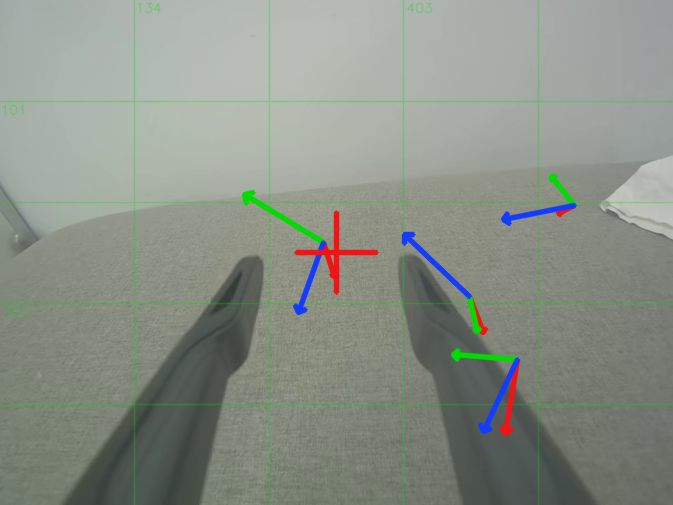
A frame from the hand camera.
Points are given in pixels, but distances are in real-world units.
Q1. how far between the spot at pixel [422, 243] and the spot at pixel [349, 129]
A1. 13.5 inches

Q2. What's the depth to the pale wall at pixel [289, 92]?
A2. 20.8 inches

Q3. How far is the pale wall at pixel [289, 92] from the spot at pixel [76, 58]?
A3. 13.0 inches

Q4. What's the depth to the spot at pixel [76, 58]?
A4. 19.9 inches

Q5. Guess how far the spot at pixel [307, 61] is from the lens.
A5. 19.8 inches

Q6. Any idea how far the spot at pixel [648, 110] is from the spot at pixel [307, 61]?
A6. 22.0 inches

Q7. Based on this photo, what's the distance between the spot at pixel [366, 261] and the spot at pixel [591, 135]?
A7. 21.0 inches

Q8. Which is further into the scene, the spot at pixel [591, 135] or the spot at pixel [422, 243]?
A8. The spot at pixel [591, 135]

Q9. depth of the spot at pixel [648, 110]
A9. 20.6 inches

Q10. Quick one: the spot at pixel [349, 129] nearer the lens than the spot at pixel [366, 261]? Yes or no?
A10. No

